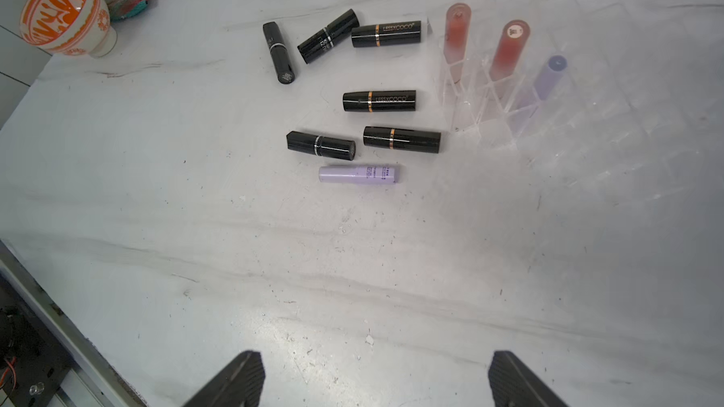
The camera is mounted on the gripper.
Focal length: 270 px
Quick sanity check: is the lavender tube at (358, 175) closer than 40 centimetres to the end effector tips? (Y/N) Y
